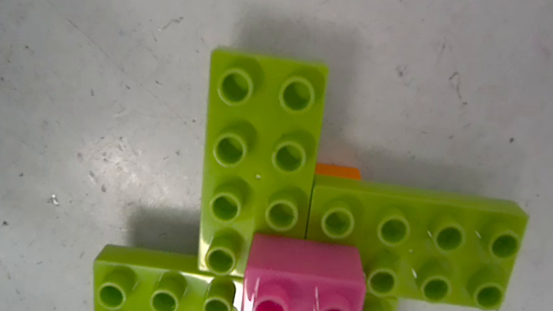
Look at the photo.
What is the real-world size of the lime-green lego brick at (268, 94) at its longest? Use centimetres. The true length of the lime-green lego brick at (268, 94), not its pixel size, is 4.8 cm.
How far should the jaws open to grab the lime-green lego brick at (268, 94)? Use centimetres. The real-world width of the lime-green lego brick at (268, 94) is close to 3.0 cm.
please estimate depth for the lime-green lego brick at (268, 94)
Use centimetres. From the viewpoint of this photo, the lime-green lego brick at (268, 94) is 11.4 cm away.
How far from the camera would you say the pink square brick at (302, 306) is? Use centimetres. The z-distance from the camera to the pink square brick at (302, 306) is 11.3 cm.
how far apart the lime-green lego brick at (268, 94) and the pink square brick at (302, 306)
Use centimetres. The distance of the lime-green lego brick at (268, 94) from the pink square brick at (302, 306) is about 5.2 cm.
